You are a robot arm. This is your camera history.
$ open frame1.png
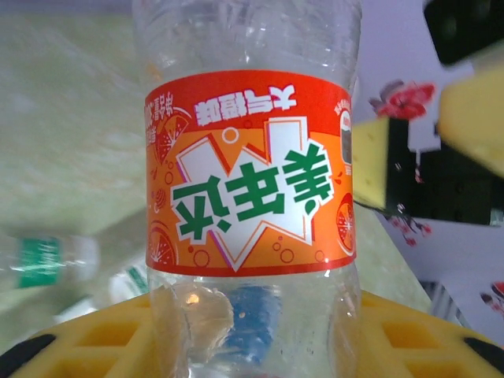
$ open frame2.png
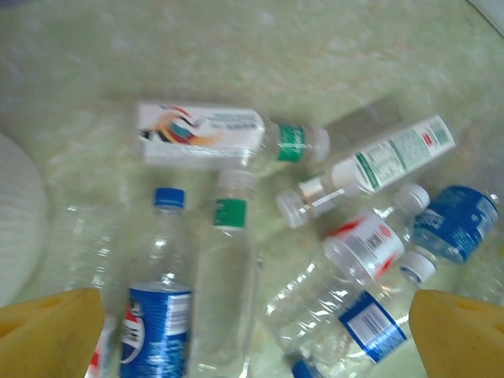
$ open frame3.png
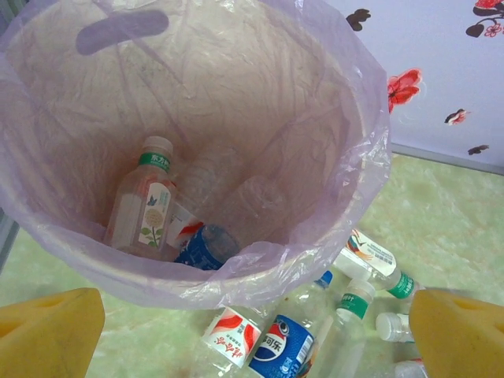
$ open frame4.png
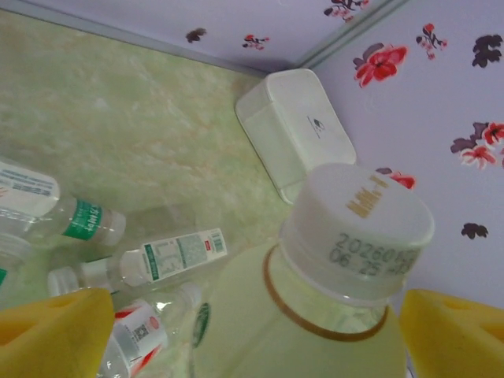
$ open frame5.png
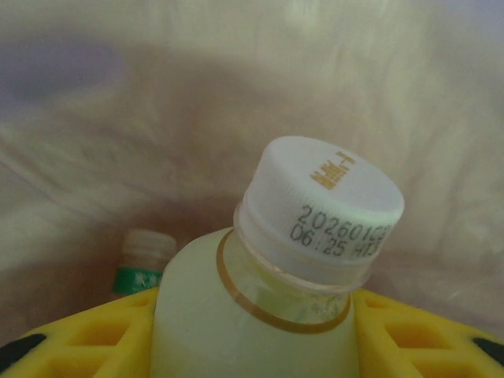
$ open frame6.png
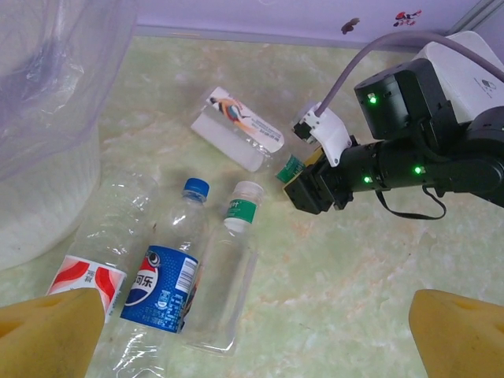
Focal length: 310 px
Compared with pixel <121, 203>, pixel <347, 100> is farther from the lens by 23.9 centimetres.
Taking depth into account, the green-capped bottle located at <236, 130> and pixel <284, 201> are 12.7 centimetres apart.
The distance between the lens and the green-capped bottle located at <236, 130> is 41.8 centimetres.
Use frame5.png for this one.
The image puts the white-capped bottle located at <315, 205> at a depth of 6.0 centimetres.
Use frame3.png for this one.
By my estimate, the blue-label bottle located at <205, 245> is 36.3 centimetres from the camera.
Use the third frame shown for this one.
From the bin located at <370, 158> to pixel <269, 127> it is 17.1 centimetres.
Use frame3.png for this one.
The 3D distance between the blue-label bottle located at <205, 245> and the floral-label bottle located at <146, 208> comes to 8.1 centimetres.
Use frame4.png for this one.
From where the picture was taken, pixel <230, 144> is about 58.5 centimetres away.
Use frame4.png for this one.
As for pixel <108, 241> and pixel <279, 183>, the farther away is pixel <279, 183>.
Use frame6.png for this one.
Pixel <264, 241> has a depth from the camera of 42.7 centimetres.
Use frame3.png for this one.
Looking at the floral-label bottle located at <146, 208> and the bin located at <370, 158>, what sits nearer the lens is the bin.
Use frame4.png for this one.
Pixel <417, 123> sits 64.7 centimetres from the camera.
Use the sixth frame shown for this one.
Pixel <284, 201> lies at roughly 46.2 centimetres from the camera.
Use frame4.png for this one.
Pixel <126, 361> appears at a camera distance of 28.8 centimetres.
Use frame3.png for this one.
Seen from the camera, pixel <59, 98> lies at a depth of 26.4 centimetres.
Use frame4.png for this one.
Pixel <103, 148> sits 40.7 centimetres from the camera.
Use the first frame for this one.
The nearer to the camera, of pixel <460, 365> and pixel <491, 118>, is pixel <460, 365>.
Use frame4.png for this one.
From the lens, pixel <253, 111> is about 59.3 centimetres away.
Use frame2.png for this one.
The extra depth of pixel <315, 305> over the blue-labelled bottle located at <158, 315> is 7.7 centimetres.
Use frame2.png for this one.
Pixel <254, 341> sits 32.9 centimetres from the camera.
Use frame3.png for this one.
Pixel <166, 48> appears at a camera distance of 31.9 centimetres.
